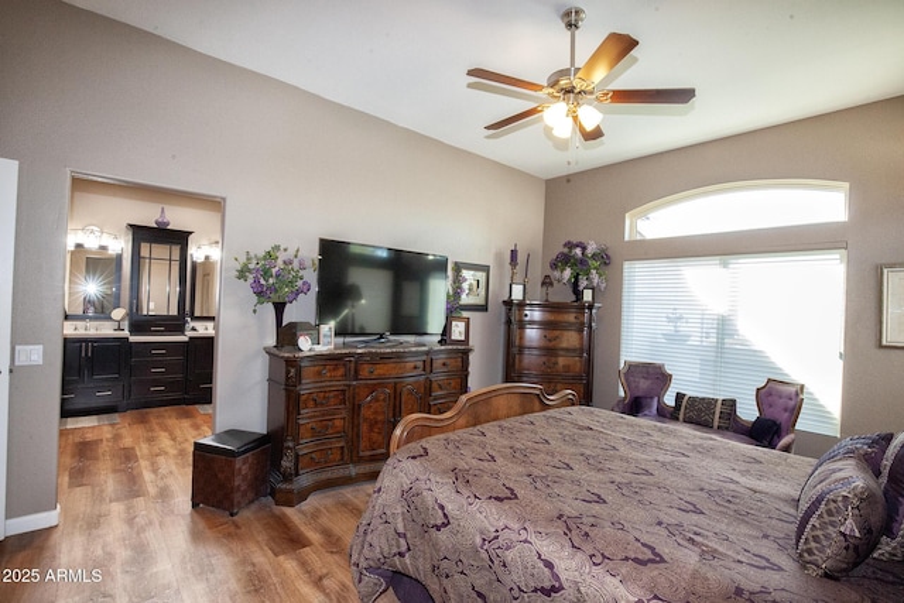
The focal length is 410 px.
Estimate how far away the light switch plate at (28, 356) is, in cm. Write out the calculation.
Edges: (14, 355), (43, 355)
Real size ≈ 17.5 cm
Size in the image = 43 − 14 = 29 px
Depth = focal length × real size / size in the image = 410 × 17.5 / 29 = 247.4 cm
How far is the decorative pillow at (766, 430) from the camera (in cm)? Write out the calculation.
Edges: (749, 429), (778, 437)
Real size ≈ 23.7 cm
Size in the image = √((778 − 749)² + (437 − 429)²) = 30 px
Depth = focal length × real size / size in the image = 410 × 23.7 / 30 = 323.9 cm
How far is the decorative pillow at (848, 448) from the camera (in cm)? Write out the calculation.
Edges: (813, 471), (894, 434)
Real size ≈ 32.4 cm
Size in the image = √((894 − 813)² + (471 − 434)²) = 89 px
Depth = focal length × real size / size in the image = 410 × 32.4 / 89 = 149.3 cm
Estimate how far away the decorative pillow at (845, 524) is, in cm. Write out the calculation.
Edges: (842, 456), (841, 576)
Real size ≈ 31.1 cm
Size in the image = √((842 − 841)² + (576 − 456)²) = 120 px
Depth = focal length × real size / size in the image = 410 × 31.1 / 120 = 106.3 cm
